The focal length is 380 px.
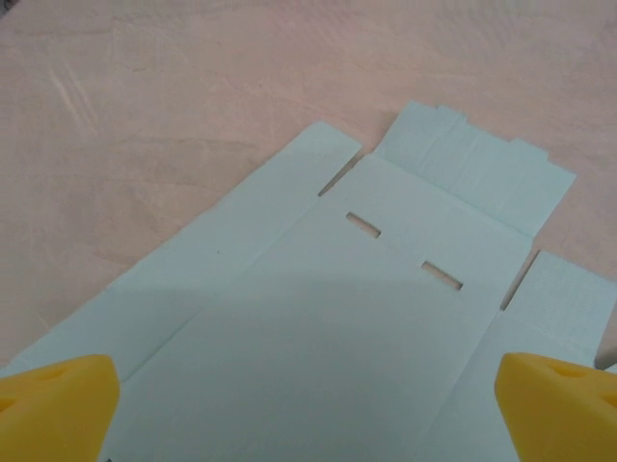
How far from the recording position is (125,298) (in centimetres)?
16.8

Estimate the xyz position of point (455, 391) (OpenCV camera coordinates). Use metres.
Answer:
(0.060, 0.063, 0.149)

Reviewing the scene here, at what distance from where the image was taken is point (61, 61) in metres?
0.275

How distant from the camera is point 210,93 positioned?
0.255 metres

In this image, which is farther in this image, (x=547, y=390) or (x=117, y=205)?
(x=117, y=205)

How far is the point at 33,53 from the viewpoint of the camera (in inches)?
11.04

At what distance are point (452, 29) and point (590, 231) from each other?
0.207 metres

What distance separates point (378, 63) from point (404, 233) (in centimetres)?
15.6

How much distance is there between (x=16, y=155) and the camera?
0.719 feet

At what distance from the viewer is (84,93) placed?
9.98 inches

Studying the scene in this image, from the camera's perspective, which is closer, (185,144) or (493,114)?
(185,144)

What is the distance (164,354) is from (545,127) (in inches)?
10.20

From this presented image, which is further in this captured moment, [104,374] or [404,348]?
[404,348]

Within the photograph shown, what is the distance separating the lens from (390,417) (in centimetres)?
14.3

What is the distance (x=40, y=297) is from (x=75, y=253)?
0.025 meters

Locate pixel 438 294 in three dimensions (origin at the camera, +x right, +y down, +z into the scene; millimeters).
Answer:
(62, 28, 172)

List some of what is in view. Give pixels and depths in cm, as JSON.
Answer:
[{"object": "paper box blank", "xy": [318, 318], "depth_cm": 16.5}]

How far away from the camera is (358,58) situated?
284 mm
